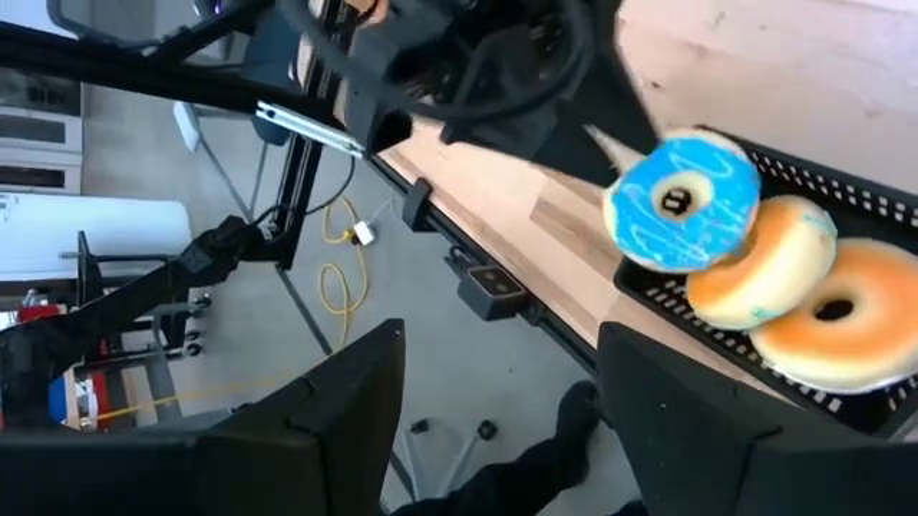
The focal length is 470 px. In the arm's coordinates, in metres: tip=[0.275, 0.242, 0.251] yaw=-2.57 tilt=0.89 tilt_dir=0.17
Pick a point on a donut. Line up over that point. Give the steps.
Donut: pixel (748, 291)
Going straight down, the gripper lands at: (757, 287)
Offset right in the image ≈ -0.004 m
Offset up in the image ≈ -0.003 m
Image right, in the arm's axes = (cos(yaw), sin(yaw)) = (cos(-2.57), sin(-2.57)) = (-0.841, -0.541)
Image up, in the arm's axes = (-sin(yaw), cos(yaw)) = (0.541, -0.841)
Move = offset right · image right + offset up · image up = -0.004 · (-0.841, -0.541) + (-0.003) · (0.541, -0.841) = (0.002, 0.005) m
Goal = tip + move = (0.275, 0.242) + (0.002, 0.005) = (0.277, 0.247) m
Length of the move = √(0.002² + 0.005²) = 0.005 m
Already lined up (within 0.02 m)? 0.005 < 0.02, so yes
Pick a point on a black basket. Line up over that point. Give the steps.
Black basket: pixel (875, 209)
Going straight down, the gripper lands at: (757, 287)
Offset right in the image ≈ 0.037 m
Offset up in the image ≈ 0.039 m
Image right, in the arm's axes = (cos(yaw), sin(yaw)) = (cos(-2.57), sin(-2.57)) = (-0.841, -0.541)
Image up, in the arm's axes = (-sin(yaw), cos(yaw)) = (0.541, -0.841)
Move = offset right · image right + offset up · image up = 0.037 · (-0.841, -0.541) + 0.039 · (0.541, -0.841) = (-0.010, -0.053) m
Goal = tip + move = (0.275, 0.242) + (-0.010, -0.053) = (0.265, 0.189) m
Length of the move = √((-0.010)² + (-0.053)²) = 0.054 m
Already lined up (within 0.02 m)? 0.054 ≥ 0.02, so no
